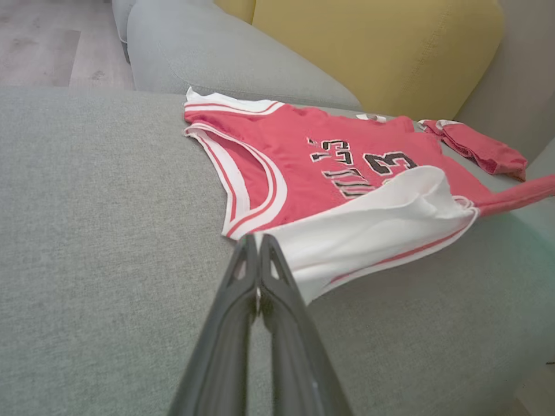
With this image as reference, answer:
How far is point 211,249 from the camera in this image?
0.201 metres

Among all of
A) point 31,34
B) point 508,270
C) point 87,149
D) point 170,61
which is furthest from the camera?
point 31,34

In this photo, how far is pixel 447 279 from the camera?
268 mm

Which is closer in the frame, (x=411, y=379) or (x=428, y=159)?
(x=411, y=379)

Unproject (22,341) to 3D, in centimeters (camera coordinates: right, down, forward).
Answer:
(-12.8, 6.7, 12.5)

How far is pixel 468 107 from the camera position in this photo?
3.096ft

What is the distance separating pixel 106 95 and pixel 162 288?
30.3 cm

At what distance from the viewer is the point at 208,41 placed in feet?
2.541

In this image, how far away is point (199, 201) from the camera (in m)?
0.231

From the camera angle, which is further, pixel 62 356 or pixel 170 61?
pixel 170 61

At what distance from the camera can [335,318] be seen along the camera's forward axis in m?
0.198

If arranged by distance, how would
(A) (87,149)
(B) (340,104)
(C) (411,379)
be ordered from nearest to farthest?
(C) (411,379)
(A) (87,149)
(B) (340,104)

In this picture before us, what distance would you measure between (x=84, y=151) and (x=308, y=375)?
267mm

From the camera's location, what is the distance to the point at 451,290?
26.1 centimetres

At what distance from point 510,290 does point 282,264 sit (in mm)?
318

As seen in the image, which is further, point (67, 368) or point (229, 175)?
point (229, 175)

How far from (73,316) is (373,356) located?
187 mm

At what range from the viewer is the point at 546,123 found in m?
0.863

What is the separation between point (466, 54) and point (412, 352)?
877mm

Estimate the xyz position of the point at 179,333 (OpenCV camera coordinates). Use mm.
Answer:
(-56, 72, 155)

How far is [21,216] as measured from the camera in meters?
0.171

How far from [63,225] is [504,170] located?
0.657 m

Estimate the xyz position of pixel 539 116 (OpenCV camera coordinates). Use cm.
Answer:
(72.4, -25.4, 81.4)
